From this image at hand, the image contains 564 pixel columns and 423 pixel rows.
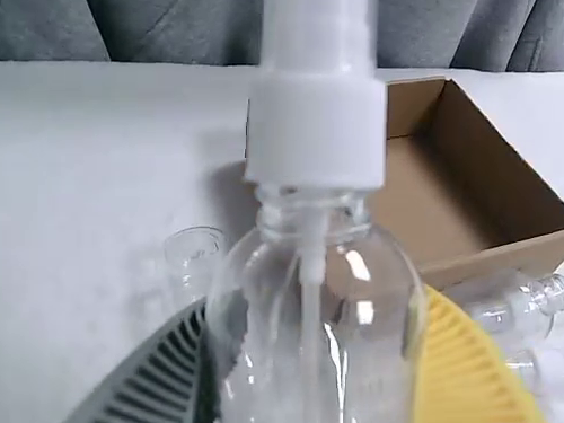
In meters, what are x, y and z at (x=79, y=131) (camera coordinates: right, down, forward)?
(-0.150, -0.059, 0.382)

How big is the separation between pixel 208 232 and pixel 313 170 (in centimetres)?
22.4

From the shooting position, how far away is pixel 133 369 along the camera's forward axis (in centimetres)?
12.1

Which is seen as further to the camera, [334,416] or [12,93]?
[12,93]

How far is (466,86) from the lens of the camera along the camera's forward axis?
1.551 feet

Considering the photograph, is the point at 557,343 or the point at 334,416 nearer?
the point at 334,416

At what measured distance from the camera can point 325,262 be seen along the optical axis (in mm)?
117

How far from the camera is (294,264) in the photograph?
11.8 centimetres

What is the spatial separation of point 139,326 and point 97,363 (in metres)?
0.027

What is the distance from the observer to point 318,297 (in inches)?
4.64

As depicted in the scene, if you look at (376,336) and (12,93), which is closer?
(376,336)

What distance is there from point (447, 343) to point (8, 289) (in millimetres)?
249

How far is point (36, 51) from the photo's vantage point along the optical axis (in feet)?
1.363

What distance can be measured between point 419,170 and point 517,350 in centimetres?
15.3

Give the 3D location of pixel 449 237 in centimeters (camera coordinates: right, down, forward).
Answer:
(11.2, 1.7, 33.8)

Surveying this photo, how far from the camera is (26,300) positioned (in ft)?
0.931

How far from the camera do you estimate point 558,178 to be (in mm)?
390

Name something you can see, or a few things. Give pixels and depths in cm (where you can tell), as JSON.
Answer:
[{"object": "white table", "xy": [63, 170], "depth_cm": 35.4}, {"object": "clear bottle", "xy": [313, 296]}, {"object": "open cardboard box", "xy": [479, 204], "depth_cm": 36.2}]
